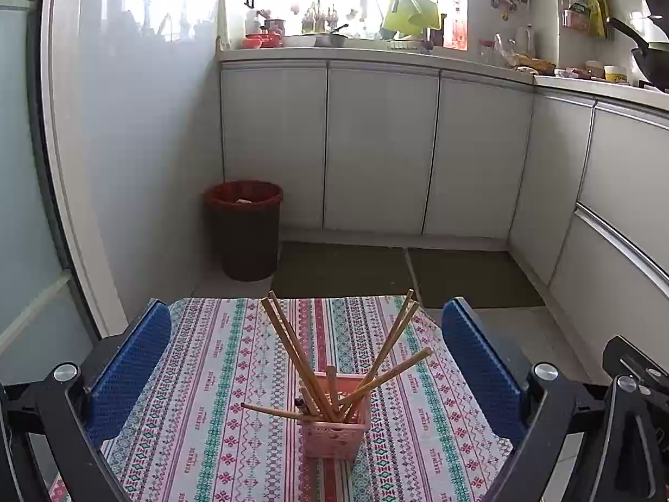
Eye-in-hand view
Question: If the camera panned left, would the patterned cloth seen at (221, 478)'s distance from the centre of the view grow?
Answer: no

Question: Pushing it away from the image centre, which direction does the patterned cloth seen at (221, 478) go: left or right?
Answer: left

